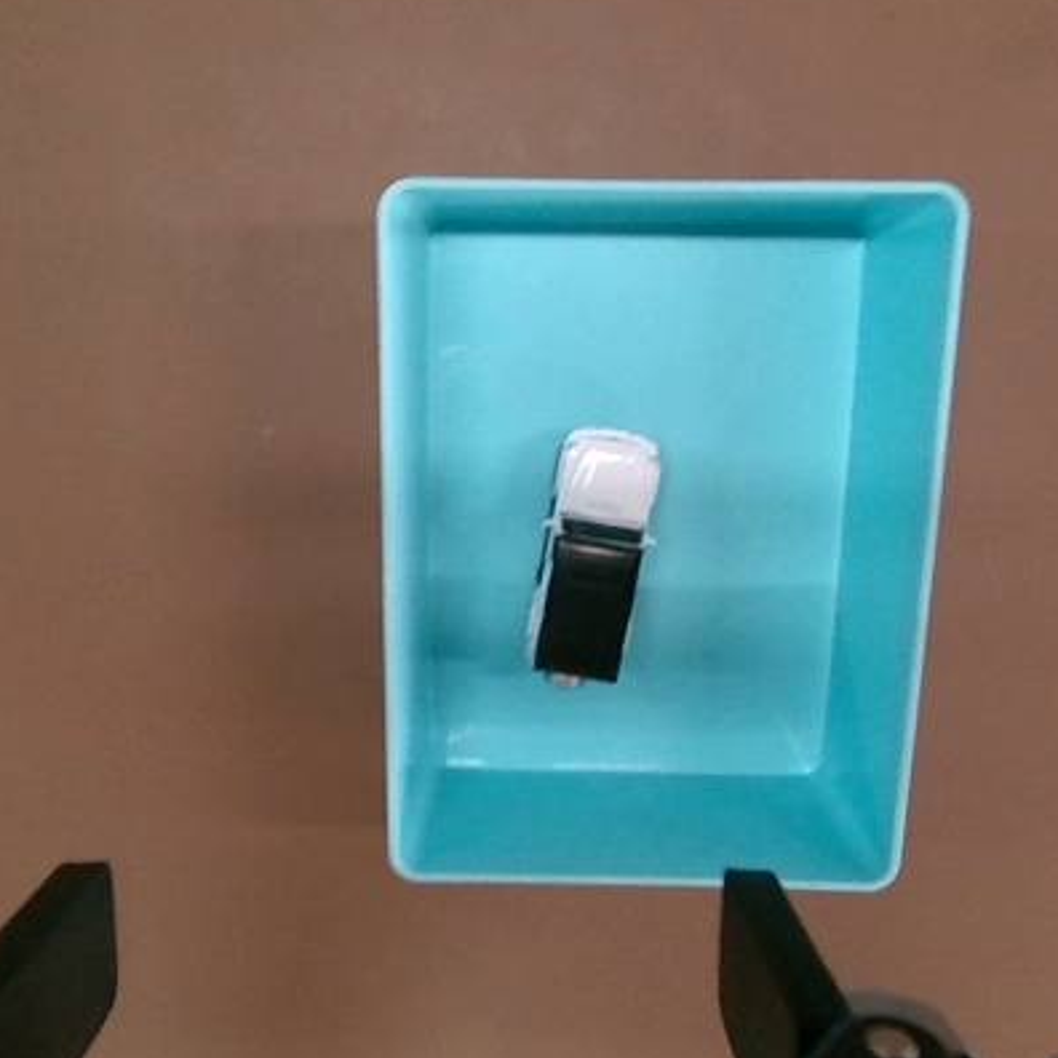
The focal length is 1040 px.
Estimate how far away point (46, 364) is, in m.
0.544
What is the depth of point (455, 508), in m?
0.552
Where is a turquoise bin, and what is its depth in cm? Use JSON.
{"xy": [765, 327], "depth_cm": 52.4}
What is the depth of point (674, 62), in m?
0.500
